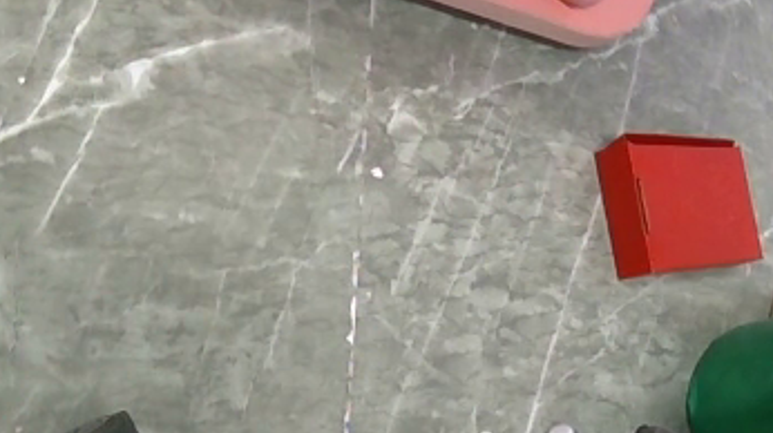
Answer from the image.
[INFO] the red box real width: 0.083 metres
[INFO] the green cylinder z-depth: 0.523 metres
